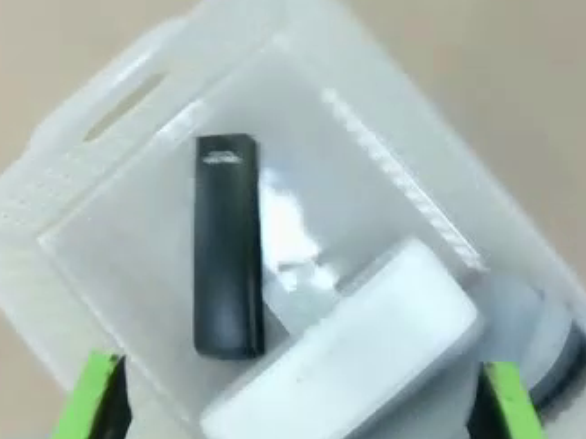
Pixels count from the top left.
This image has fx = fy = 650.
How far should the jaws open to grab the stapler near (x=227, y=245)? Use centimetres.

My estimate is 3.4 cm.

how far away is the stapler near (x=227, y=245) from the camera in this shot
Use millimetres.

I'd say 313 mm.

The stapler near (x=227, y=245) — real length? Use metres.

It comes to about 0.113 m.

